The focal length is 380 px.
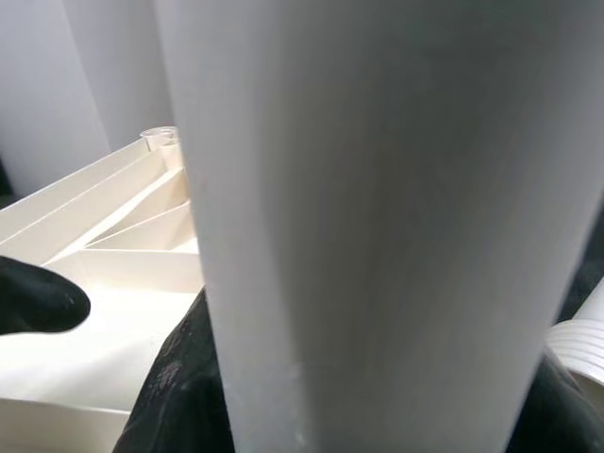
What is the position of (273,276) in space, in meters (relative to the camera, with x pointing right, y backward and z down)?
(-0.004, -0.053, 0.008)

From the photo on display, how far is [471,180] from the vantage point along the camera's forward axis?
4.7 cm

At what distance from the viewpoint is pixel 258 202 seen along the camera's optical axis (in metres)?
0.050

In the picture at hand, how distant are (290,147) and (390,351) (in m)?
0.032

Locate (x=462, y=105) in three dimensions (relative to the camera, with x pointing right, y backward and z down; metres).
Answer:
(0.018, -0.044, -0.013)

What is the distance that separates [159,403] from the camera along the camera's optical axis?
5.5 cm

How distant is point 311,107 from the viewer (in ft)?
0.144

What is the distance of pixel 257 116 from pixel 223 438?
48 mm

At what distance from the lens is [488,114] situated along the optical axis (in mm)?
45

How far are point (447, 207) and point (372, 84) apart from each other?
0.058 ft

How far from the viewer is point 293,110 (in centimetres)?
4.4

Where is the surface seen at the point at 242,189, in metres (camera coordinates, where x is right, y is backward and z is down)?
(-0.008, -0.051, -0.004)

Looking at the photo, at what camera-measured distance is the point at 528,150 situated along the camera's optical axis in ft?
0.155

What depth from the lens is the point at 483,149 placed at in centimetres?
4.6

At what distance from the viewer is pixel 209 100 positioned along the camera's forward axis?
49mm

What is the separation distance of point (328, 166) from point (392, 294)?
1.9cm
